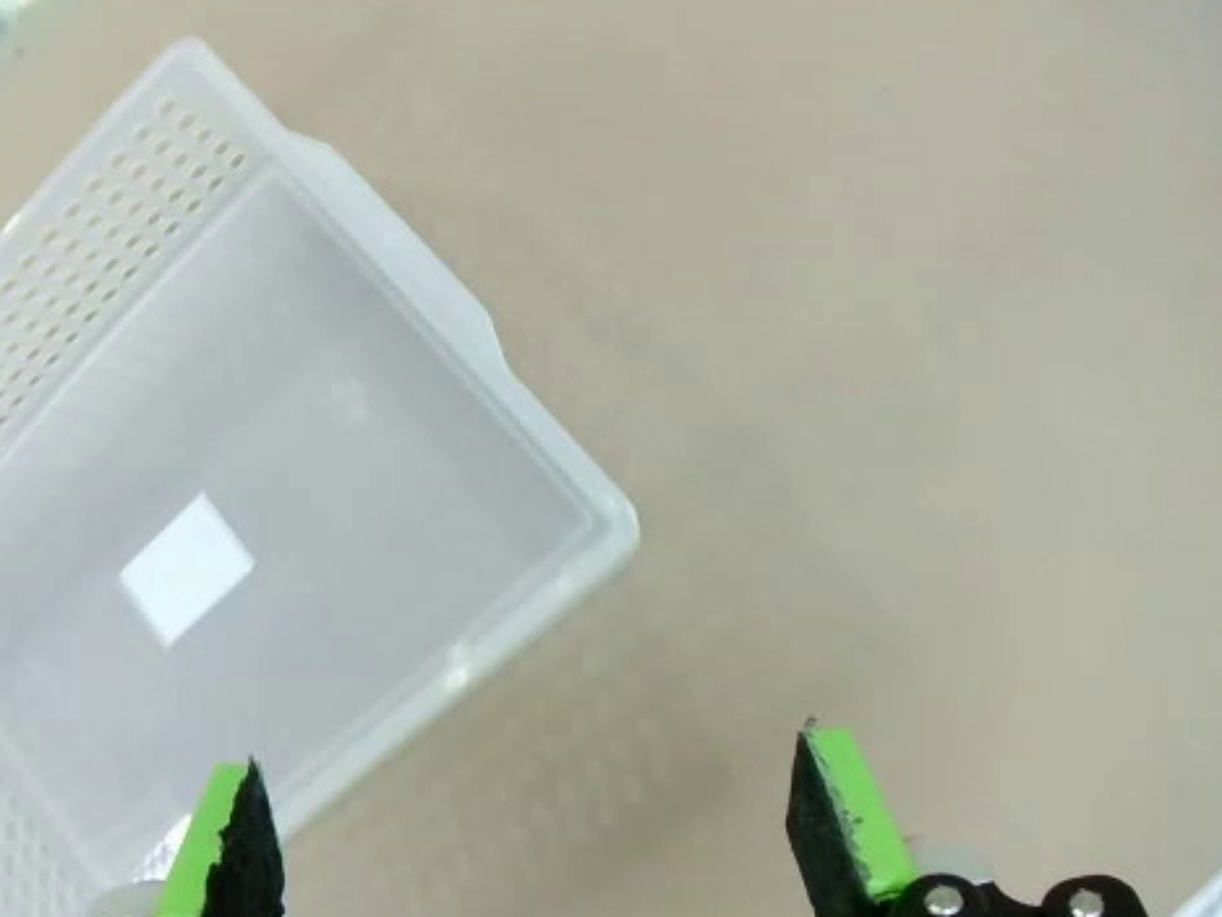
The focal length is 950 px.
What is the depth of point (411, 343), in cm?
32.5
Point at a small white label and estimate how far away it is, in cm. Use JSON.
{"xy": [194, 560], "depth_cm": 33.5}
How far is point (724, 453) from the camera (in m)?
0.314
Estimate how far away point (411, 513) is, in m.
0.325
